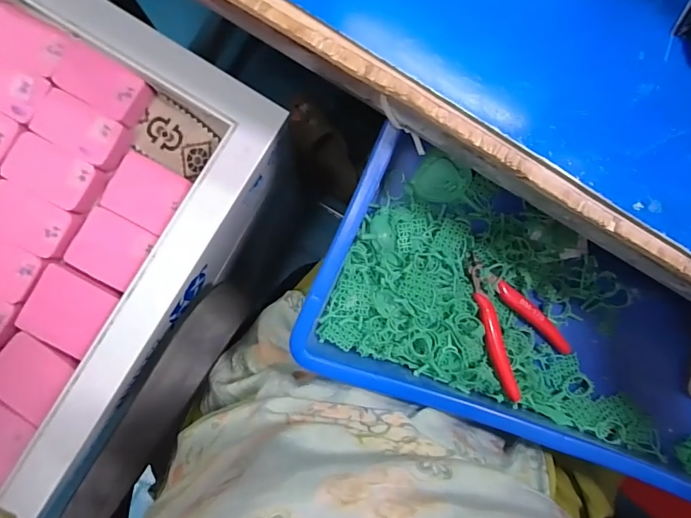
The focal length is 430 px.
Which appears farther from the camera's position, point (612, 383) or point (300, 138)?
point (300, 138)

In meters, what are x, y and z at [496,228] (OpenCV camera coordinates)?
(0.130, -0.027, 0.368)

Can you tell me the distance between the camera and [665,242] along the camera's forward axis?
0.24 meters

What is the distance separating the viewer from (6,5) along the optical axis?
1.293 feet

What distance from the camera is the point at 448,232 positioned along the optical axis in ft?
1.18

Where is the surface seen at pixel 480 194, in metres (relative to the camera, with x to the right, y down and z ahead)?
(0.118, -0.056, 0.372)

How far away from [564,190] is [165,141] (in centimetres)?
36.1

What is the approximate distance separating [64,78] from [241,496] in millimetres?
394

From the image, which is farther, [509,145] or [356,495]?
[509,145]

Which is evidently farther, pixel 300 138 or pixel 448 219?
pixel 300 138

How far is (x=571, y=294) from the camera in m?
0.37

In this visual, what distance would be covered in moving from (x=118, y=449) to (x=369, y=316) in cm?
25.0

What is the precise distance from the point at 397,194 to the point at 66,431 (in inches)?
13.50

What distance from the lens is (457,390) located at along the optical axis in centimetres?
35.3

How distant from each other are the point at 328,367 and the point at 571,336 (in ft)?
0.72

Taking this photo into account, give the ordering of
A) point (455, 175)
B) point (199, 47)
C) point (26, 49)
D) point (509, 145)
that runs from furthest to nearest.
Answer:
point (199, 47), point (26, 49), point (455, 175), point (509, 145)

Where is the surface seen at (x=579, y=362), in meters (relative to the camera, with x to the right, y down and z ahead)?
(0.208, 0.092, 0.380)

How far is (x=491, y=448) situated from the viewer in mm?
345

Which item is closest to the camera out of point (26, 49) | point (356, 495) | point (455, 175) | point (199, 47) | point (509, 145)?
point (356, 495)

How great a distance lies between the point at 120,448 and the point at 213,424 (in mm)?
101

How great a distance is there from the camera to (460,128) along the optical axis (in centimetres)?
24.3

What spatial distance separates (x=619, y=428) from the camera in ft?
1.23

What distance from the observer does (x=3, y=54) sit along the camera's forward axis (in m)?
0.39
